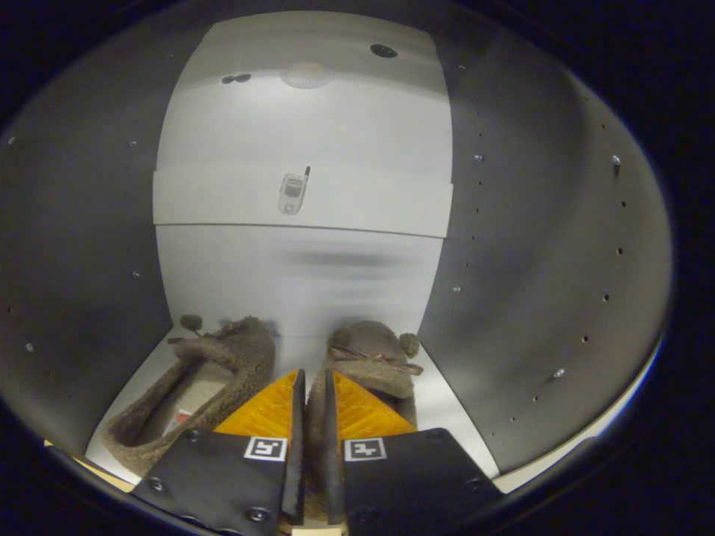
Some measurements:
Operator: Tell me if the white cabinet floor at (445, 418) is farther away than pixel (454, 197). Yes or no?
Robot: No
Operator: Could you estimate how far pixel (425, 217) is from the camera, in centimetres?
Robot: Around 27.4 cm
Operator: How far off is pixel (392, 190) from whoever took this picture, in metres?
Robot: Around 0.258 m
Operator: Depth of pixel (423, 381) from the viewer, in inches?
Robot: Around 9.4 in
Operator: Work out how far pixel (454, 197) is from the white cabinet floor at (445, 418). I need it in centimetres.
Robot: Around 27.0 cm
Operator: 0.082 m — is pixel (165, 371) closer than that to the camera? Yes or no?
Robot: No
